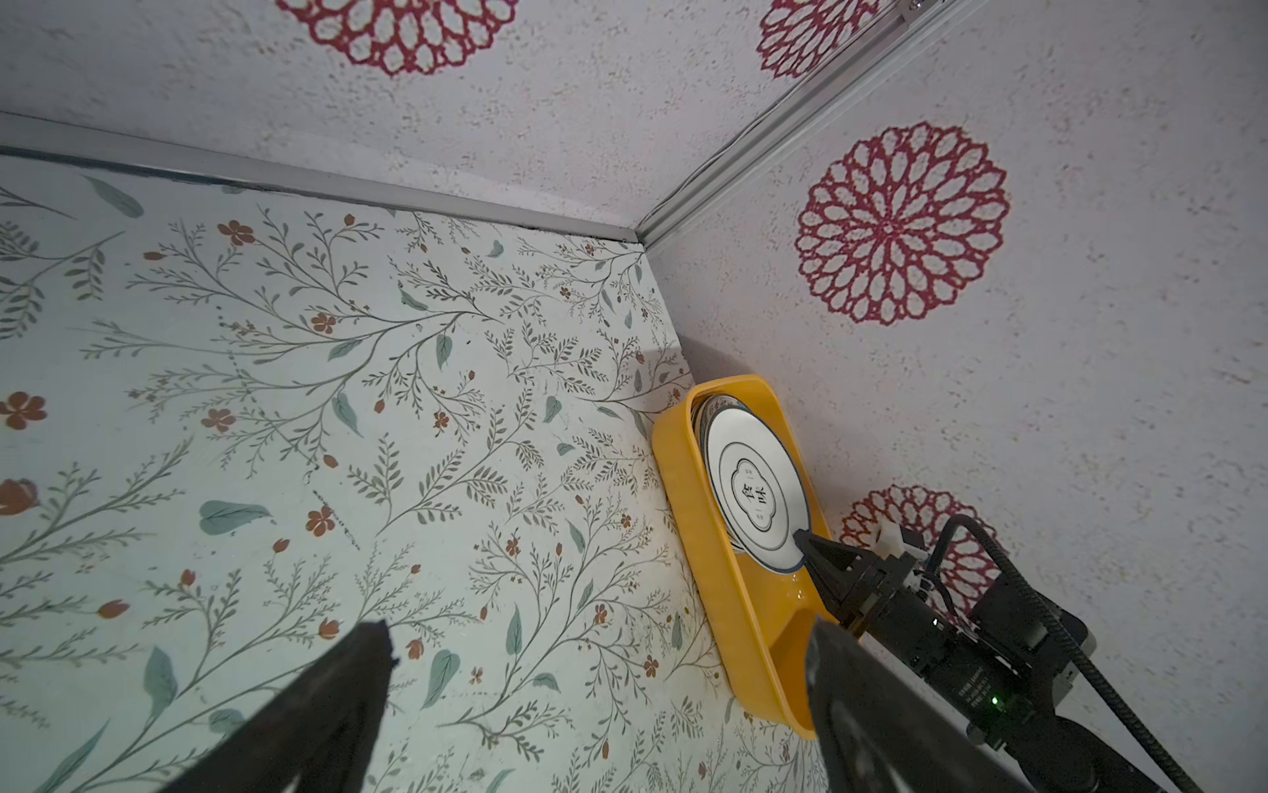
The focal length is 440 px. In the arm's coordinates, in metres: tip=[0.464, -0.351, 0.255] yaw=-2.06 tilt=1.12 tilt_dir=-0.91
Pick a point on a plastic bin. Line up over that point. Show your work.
Plastic bin: pixel (753, 618)
Going straight down, the gripper lands at: (315, 652)
Gap right in the picture ≈ 0.360 m
Gap up in the picture ≈ 0.024 m
Picture right, in the arm's axes = (cos(yaw), sin(yaw)) = (cos(-2.06), sin(-2.06)) = (-0.470, -0.883)
Picture up, in the arm's axes = (-sin(yaw), cos(yaw)) = (0.883, -0.470)
Move = gap right * picture right + gap up * picture up = 0.360 * (-0.470, -0.883) + 0.024 * (0.883, -0.470) = (-0.148, -0.329) m
Goal = tip + move = (0.464, -0.351) + (-0.148, -0.329) = (0.316, -0.680) m
Length of the move = sqrt((-0.148)^2 + (-0.329)^2) = 0.361 m
Lined up before moving (within 0.02 m)? 0.361 >= 0.02, so no
